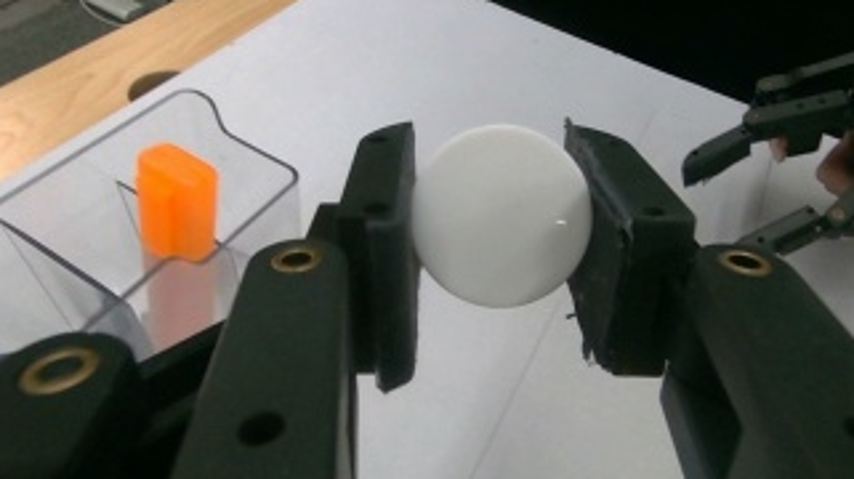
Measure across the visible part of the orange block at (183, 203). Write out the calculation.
Physical size ≈ 2.4 cm
Endpoints: (139, 203), (216, 203)
Apparent size = 216 - 139 = 77 px
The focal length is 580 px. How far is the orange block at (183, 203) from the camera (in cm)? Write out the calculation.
Distance = focal length × physical size / apparent size = 580 × 2.4 / 77 = 18.1 cm
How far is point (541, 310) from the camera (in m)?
0.315
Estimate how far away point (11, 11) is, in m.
1.518
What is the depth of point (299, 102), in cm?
39.9
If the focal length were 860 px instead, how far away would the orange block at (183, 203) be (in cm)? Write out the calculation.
Distance = focal length × physical size / apparent size = 860 × 2.4 / 77 = 26.8 cm
